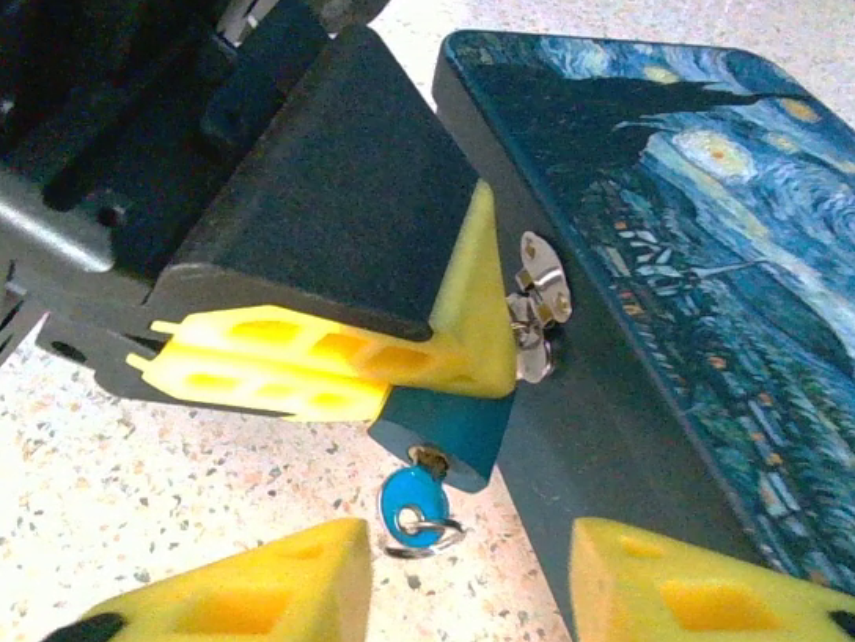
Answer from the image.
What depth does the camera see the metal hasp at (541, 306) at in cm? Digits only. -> 13.9
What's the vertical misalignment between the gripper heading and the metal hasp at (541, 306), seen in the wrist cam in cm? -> 1.4 up
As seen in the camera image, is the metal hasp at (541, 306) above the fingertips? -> yes
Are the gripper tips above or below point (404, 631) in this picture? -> above
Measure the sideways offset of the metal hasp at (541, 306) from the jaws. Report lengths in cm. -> 1.6 to the right
